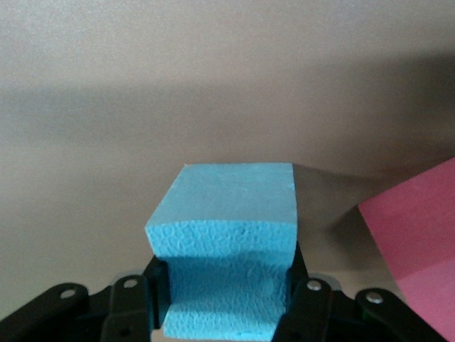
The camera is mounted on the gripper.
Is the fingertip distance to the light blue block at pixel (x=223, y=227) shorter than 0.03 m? no
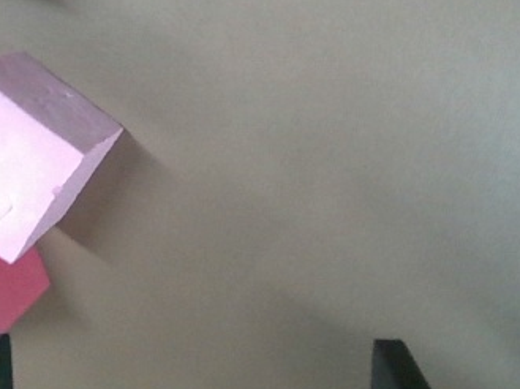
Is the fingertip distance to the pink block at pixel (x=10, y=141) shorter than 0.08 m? no
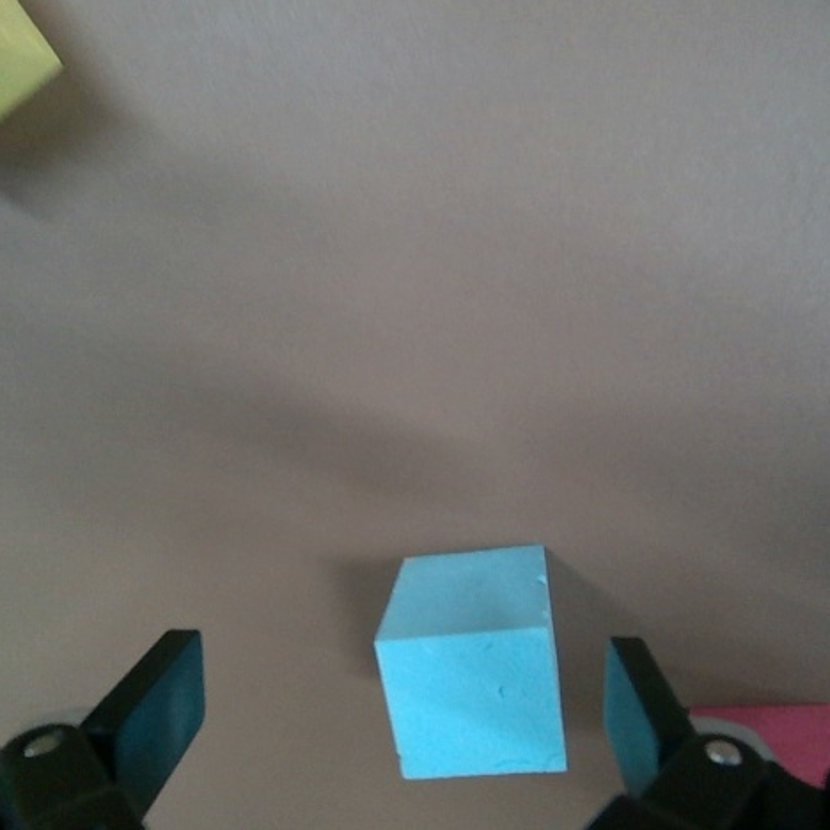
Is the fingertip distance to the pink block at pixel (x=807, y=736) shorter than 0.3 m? yes
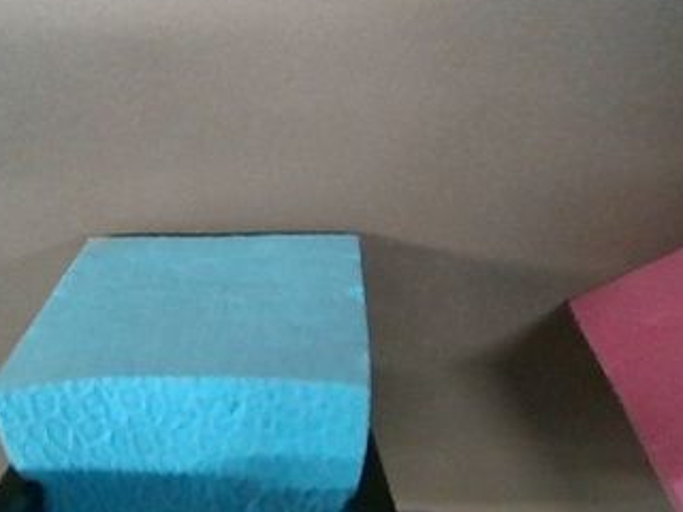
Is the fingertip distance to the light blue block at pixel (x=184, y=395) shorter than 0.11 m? yes
